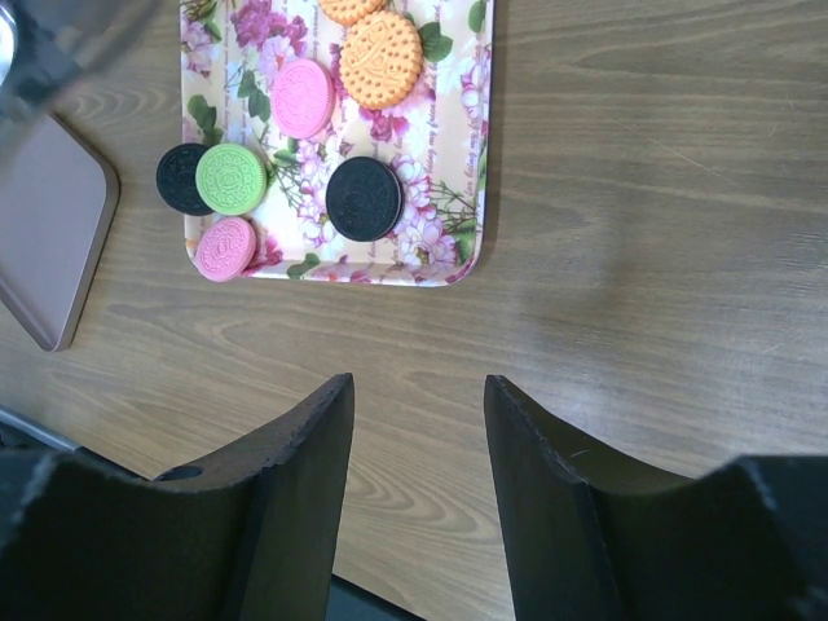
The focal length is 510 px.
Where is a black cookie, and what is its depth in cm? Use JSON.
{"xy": [366, 194], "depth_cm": 27.6}
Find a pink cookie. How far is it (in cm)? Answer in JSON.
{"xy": [225, 249], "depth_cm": 32.5}
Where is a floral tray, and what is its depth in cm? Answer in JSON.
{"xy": [237, 42], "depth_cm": 32.4}
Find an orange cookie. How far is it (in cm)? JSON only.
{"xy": [381, 65], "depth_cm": 26.5}
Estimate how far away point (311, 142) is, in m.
0.304
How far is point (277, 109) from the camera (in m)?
0.305
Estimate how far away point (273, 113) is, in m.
0.307
